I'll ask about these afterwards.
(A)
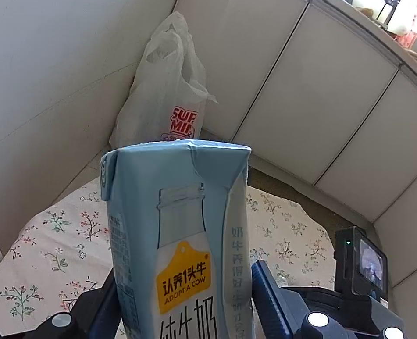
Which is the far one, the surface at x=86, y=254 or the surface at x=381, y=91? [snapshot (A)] the surface at x=381, y=91
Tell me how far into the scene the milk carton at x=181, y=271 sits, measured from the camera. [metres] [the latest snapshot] 0.09 meters
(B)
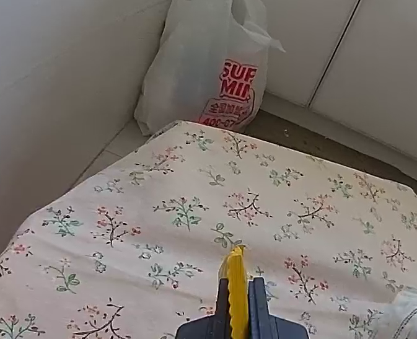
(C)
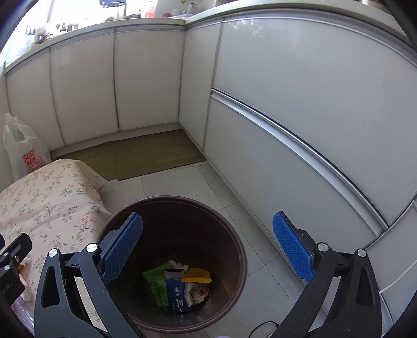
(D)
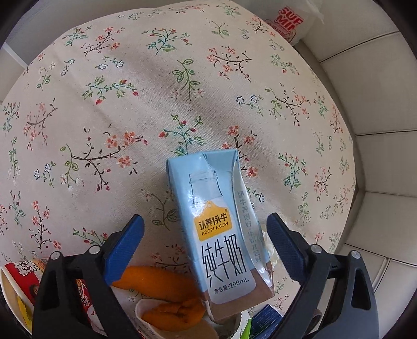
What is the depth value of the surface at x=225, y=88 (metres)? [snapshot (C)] 0.52 meters
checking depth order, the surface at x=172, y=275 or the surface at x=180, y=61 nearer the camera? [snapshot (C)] the surface at x=172, y=275
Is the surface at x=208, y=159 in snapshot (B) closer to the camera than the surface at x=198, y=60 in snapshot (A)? yep
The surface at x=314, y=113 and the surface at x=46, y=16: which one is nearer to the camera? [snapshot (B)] the surface at x=46, y=16
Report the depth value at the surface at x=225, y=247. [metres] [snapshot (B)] 0.38 meters
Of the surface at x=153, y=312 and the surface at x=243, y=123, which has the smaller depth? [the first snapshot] the surface at x=153, y=312
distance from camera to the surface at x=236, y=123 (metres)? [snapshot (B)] 0.90 meters
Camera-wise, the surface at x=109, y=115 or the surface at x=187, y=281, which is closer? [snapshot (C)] the surface at x=187, y=281
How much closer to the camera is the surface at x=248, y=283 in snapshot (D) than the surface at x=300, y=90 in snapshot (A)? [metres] 0.81 meters
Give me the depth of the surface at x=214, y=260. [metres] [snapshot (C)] 0.35 meters
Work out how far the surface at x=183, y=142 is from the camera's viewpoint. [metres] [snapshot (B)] 0.49 meters
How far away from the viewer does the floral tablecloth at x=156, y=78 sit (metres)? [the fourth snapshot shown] 0.12 meters
